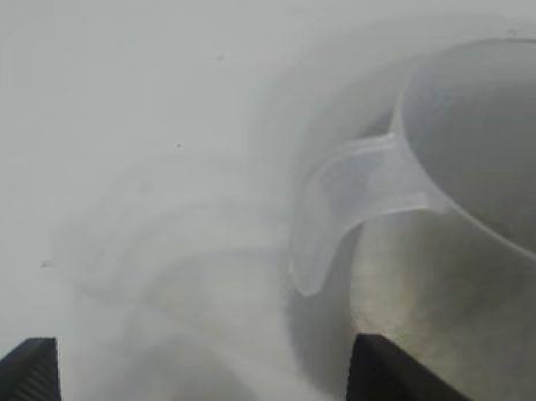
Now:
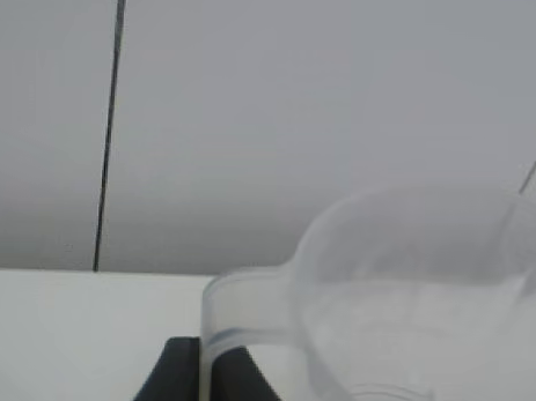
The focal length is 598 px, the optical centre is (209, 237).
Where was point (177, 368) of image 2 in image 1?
on the gripper
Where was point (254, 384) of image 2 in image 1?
on the gripper
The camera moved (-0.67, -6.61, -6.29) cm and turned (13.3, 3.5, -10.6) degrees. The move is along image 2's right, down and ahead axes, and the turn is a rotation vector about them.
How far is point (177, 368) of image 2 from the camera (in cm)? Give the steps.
In image 1: it moves with the camera, so can't triangulate
Depth by eye ≈ 10.4 cm
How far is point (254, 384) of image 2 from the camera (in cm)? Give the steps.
In image 1: it moves with the camera, so can't triangulate
Depth by eye ≈ 9.9 cm
